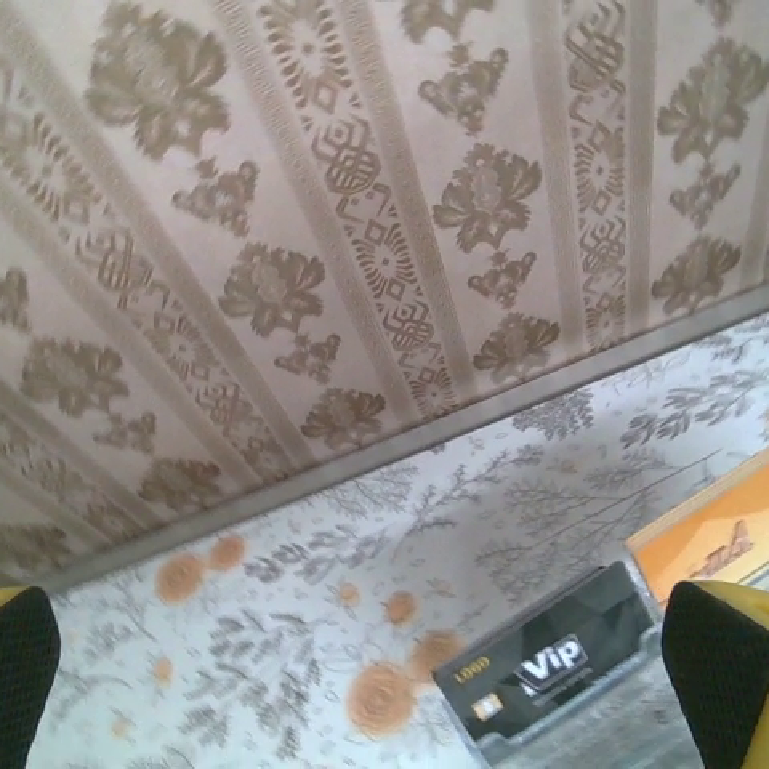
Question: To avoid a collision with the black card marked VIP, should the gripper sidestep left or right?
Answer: left

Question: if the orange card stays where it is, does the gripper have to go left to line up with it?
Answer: no

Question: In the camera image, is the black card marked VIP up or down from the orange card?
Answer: down

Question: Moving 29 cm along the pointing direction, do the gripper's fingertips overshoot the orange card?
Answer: yes

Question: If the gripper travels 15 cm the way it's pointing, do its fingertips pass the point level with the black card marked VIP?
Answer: yes

